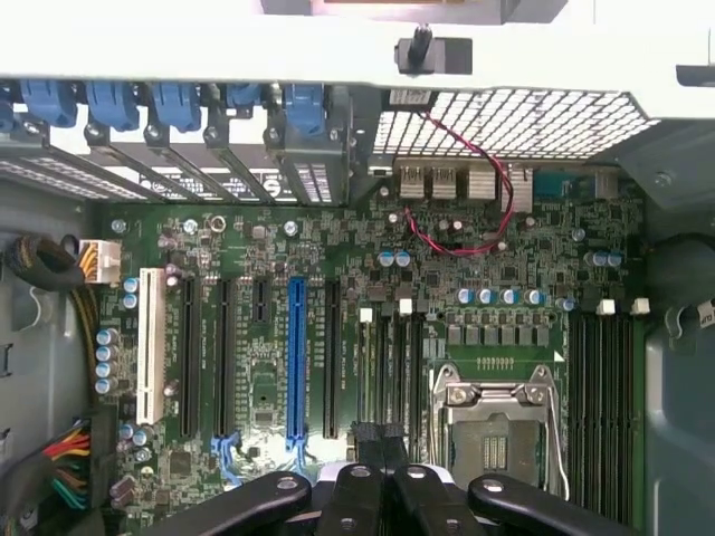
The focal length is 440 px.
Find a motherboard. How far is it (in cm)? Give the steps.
Pixel: (266, 328)
Opposite edges: (107, 366), (639, 333)
Apparent size = √((639 - 107)² + (366 - 333)²) = 533 px
Physical size ≈ 31.2 cm
Depth = focal length · physical size / apparent size = 440 · 31.2 / 533 = 25.8 cm
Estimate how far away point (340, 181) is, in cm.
19.6
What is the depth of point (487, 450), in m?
0.256
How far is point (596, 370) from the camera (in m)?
0.257
